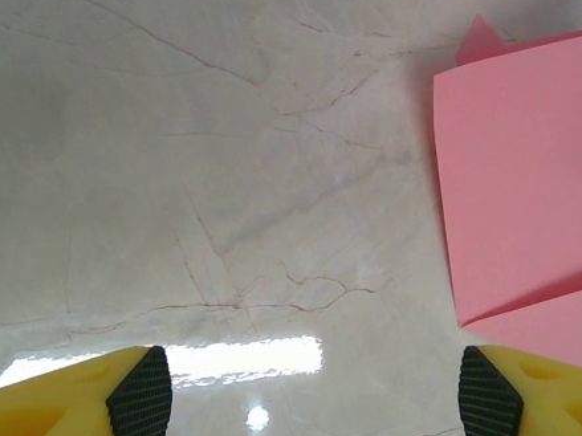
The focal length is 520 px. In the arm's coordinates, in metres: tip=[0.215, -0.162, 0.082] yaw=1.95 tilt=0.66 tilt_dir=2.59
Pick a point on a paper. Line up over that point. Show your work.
Paper: at (545, 123)
Going straight down, the gripper lands at: (187, 283)
Error right in the picture ≈ 0.133 m
Error up in the picture ≈ 0.046 m
Picture right, in the arm's axes = (cos(yaw), sin(yaw)) = (cos(1.95), sin(1.95)) = (-0.370, 0.929)
Picture up, in the arm's axes = (-sin(yaw), cos(yaw)) = (-0.929, -0.370)
Move = error right * picture right + error up * picture up = 0.133 * (-0.370, 0.929) + 0.046 * (-0.929, -0.370) = (-0.092, 0.107) m
New position = tip + move = (0.215, -0.162) + (-0.092, 0.107) = (0.123, -0.055) m
Length of the move = sqrt((-0.092)^2 + 0.107^2) = 0.141 m
Lined up before the move (within 0.02 m)? 0.141 >= 0.02, so no
